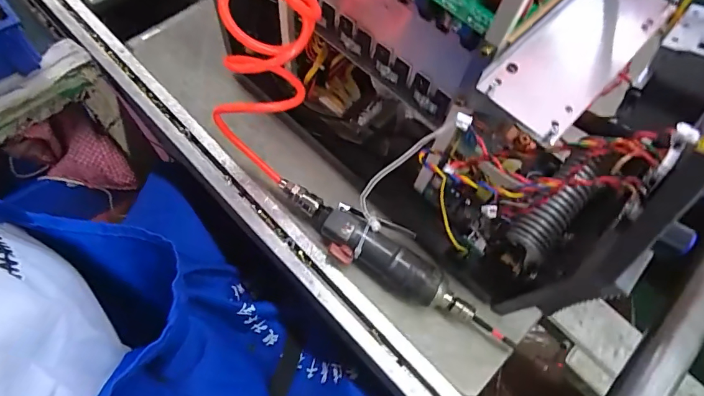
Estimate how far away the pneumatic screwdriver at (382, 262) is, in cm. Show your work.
Opposite edges: (279, 182), (511, 346)
Physical size across the line of sight ≈ 30.4 cm
Apparent size = √((511 − 279)² + (346 − 182)²) = 284 px
Focal length ≈ 410 px
Depth = focal length × physical size ÷ apparent size = 410 × 30.4 ÷ 284 = 43.9 cm
